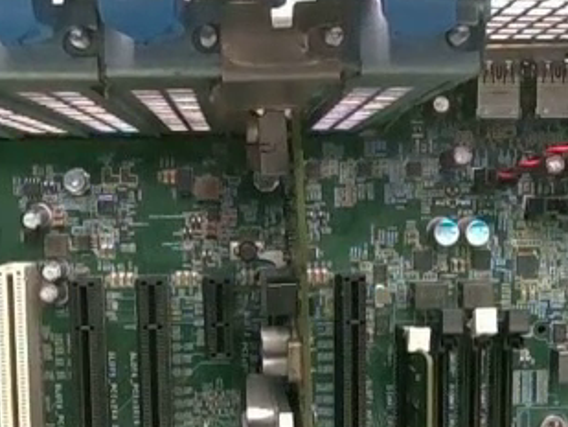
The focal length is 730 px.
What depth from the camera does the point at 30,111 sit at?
158mm

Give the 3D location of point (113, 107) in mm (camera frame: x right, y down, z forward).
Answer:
(-36, -22, 153)

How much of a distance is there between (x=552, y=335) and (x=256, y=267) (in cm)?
9.8

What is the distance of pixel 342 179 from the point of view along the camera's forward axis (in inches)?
9.00

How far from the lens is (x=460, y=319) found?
0.702 ft

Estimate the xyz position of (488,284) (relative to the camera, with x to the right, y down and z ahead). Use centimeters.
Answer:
(6.4, 2.3, 22.8)

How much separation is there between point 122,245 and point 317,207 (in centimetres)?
6.2

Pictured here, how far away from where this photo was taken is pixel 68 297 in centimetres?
21.9

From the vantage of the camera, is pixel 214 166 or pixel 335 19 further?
pixel 214 166

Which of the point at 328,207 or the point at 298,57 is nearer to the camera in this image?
the point at 298,57

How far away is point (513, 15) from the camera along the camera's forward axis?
16.9cm

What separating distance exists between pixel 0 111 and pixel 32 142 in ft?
0.224

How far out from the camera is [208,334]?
222 mm

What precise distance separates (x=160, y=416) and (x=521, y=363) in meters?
0.117

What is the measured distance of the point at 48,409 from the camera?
224 millimetres

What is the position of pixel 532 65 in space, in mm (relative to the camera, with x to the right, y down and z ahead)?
(73, -43, 215)

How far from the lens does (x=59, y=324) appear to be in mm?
223

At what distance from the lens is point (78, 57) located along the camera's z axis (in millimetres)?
117

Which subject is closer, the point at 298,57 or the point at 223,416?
the point at 298,57

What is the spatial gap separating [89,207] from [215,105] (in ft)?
0.296
